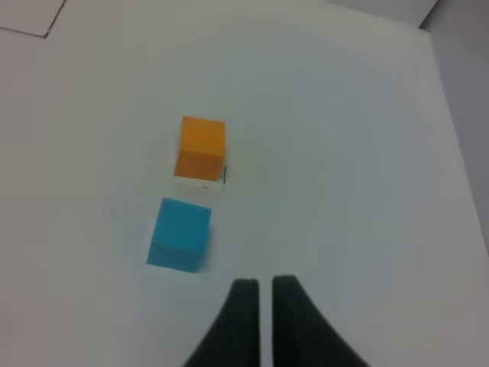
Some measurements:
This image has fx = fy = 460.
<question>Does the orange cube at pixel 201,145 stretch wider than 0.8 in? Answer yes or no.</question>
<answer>yes</answer>
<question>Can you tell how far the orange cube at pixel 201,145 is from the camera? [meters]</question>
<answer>about 0.407 m</answer>
